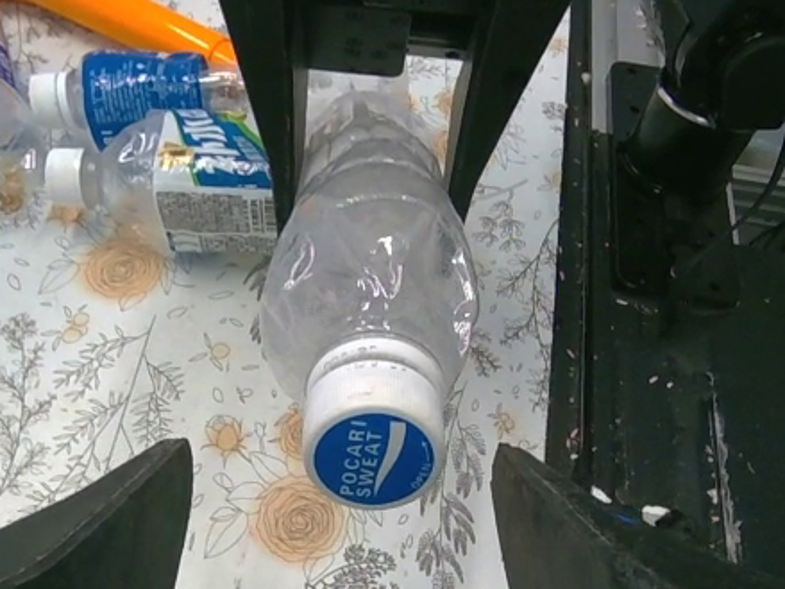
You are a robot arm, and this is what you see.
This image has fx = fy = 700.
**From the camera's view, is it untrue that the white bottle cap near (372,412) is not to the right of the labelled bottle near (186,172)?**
yes

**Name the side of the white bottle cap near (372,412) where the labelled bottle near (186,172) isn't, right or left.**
right

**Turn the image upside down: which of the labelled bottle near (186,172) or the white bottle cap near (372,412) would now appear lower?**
the labelled bottle

